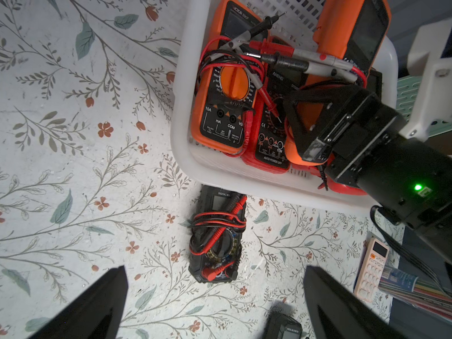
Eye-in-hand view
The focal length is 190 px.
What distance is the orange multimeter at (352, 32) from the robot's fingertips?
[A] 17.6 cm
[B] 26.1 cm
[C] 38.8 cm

[B]

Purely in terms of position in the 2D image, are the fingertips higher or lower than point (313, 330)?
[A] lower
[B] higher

[B]

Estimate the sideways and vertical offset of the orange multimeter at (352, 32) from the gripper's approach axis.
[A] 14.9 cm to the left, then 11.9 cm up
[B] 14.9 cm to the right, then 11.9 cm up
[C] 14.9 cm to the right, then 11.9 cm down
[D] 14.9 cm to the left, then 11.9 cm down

[B]

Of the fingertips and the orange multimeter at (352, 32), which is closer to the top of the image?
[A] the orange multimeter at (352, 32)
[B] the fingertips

[A]

